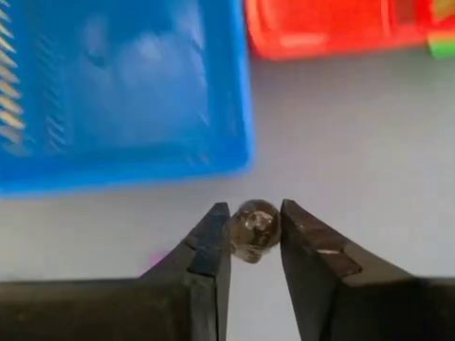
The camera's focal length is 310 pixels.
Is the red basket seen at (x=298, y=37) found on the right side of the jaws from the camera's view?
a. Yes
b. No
a
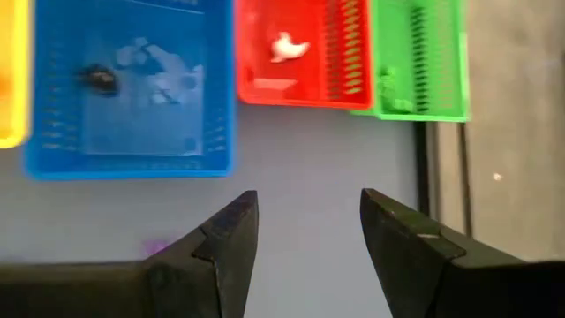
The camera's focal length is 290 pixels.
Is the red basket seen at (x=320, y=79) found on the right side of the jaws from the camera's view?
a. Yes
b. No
a
